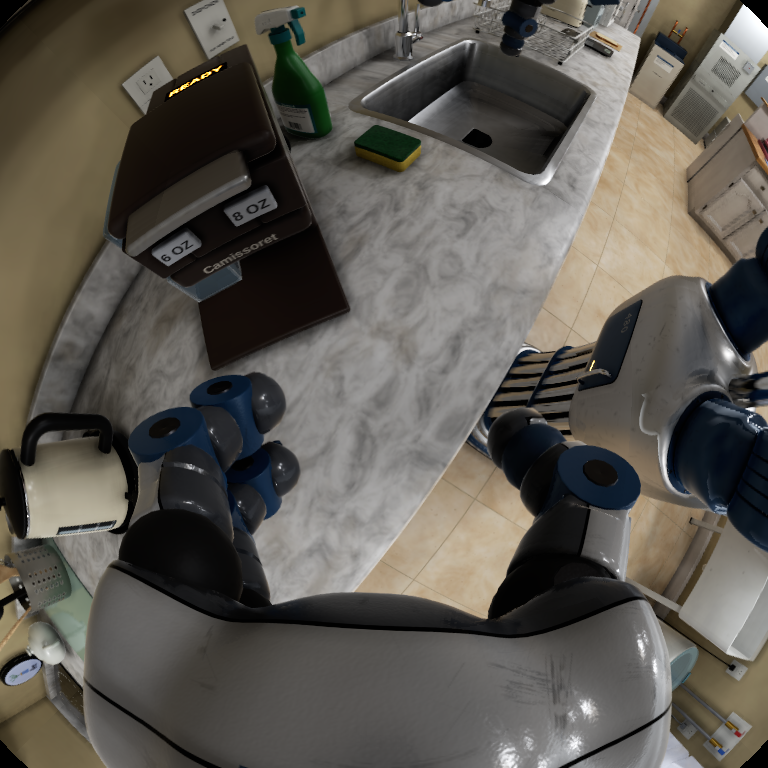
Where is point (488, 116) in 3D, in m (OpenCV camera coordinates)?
(0.310, -0.793, 0.662)

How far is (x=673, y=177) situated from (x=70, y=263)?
3.521m

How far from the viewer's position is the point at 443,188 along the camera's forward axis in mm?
420

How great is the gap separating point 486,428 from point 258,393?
105.7 centimetres

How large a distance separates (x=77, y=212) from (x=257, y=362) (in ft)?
1.309

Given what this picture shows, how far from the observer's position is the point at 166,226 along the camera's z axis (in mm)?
119

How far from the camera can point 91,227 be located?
0.302m

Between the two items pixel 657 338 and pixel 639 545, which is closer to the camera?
pixel 657 338

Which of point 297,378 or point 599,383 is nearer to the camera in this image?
point 297,378

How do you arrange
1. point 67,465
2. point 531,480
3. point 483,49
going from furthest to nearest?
point 483,49 → point 67,465 → point 531,480

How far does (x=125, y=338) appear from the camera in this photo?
0.418 meters

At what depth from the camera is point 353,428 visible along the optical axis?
380 mm

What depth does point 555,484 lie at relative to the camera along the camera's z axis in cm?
7.2

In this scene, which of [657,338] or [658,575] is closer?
[657,338]

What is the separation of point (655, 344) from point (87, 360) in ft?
3.165

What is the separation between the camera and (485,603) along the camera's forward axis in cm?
117.1

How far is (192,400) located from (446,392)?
0.326m

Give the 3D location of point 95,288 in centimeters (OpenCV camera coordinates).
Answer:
(-49.0, -16.2, 35.9)

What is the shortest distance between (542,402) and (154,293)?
0.934 meters

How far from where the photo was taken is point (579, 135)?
0.433 meters

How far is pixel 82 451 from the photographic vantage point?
297mm

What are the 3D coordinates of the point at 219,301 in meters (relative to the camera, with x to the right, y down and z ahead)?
(-0.235, -0.118, 0.398)

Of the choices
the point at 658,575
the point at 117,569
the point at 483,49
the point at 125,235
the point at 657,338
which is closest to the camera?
the point at 117,569
